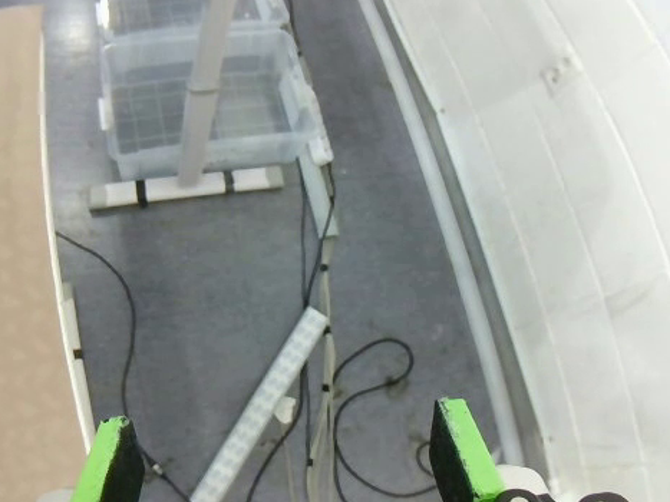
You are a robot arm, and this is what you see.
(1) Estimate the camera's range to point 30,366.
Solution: 28 cm
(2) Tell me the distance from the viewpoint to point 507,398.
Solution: 135 cm
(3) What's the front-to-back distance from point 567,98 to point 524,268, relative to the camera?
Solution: 23 cm
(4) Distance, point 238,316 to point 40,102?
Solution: 91 cm
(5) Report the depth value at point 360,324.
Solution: 131 cm
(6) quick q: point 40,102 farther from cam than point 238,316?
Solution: no
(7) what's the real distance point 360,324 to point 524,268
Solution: 45 cm
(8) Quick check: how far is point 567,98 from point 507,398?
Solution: 80 cm
